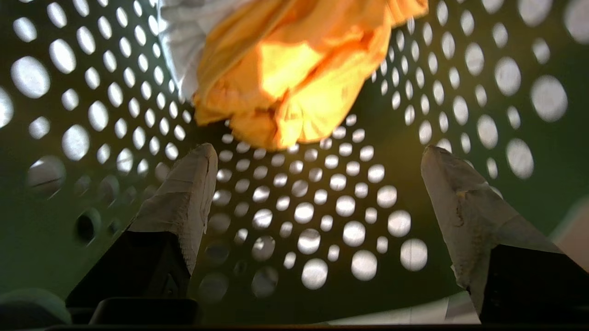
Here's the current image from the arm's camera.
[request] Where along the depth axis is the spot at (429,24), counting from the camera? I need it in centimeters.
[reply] Looks like 24.2 centimeters.
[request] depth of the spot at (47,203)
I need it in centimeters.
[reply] Depth: 14.7 centimeters.
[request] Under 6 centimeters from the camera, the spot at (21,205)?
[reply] no
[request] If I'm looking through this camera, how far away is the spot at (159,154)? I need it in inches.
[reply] Approximately 9.7 inches.
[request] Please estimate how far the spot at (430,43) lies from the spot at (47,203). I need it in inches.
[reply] Just about 11.2 inches.
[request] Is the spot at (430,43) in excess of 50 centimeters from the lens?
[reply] no
